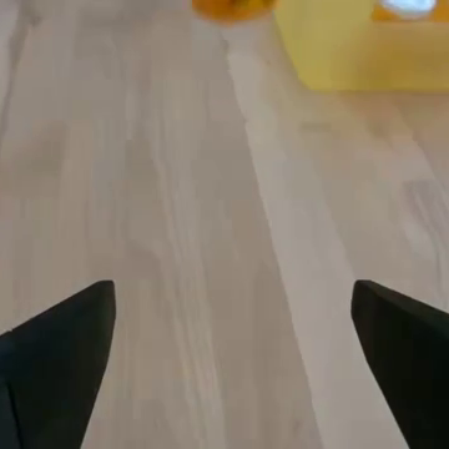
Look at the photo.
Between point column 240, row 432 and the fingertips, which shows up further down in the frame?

point column 240, row 432

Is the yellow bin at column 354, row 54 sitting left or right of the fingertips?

right

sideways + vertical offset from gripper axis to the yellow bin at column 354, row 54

12.1 cm right, 7.2 cm up

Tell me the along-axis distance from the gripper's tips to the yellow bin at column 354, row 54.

26.2 cm

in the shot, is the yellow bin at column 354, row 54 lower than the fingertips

no

